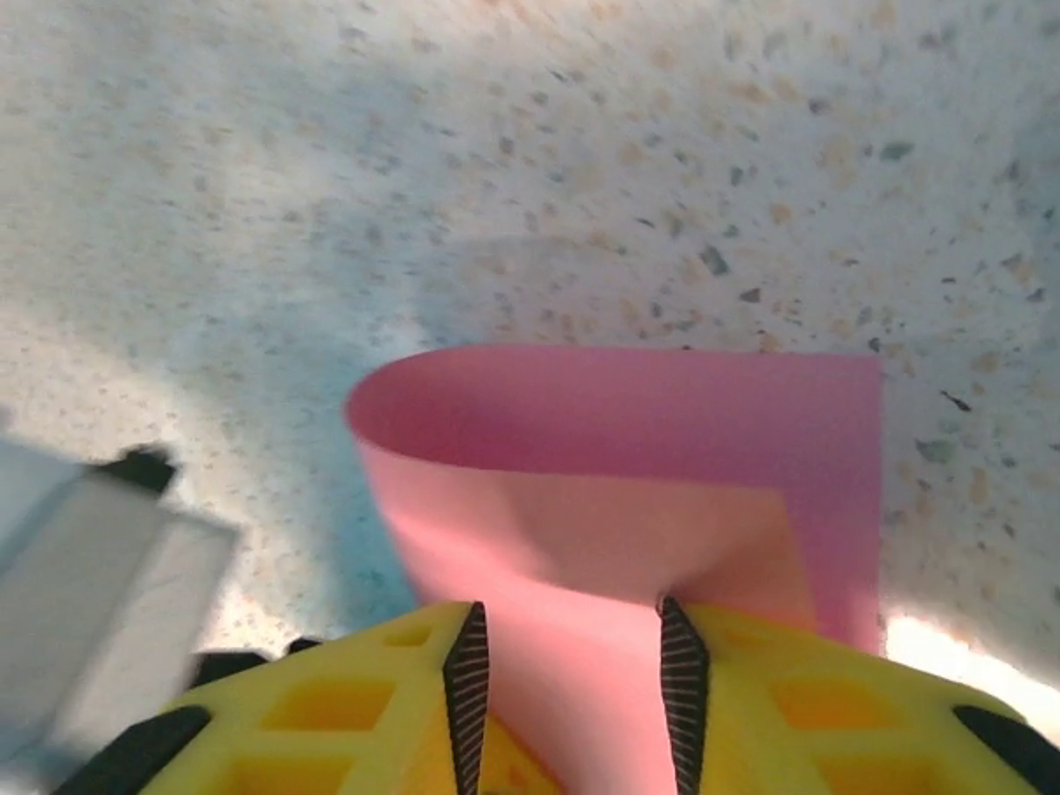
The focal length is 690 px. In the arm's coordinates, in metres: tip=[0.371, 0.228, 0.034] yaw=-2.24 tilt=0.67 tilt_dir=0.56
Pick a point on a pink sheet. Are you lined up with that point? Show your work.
Pink sheet: at (559, 486)
Where the gripper would land if lowered straight down: (667, 559)
Error right in the picture ≈ -0.020 m
Error up in the picture ≈ 0.008 m
Picture right, in the arm's axes = (cos(yaw), sin(yaw)) = (cos(-2.24), sin(-2.24)) = (-0.620, -0.784)
Picture up, in the arm's axes = (-sin(yaw), cos(yaw)) = (0.784, -0.620)
Move = error right · picture right + error up · picture up = -0.020 · (-0.620, -0.784) + 0.008 · (0.784, -0.620) = (0.019, 0.011) m
New position = tip + move = (0.371, 0.228) + (0.019, 0.011) = (0.390, 0.239) m
Length of the move = √(0.019² + 0.011²) = 0.022 m
Lined up (within 0.02 m)? 0.022 ≥ 0.02, so no
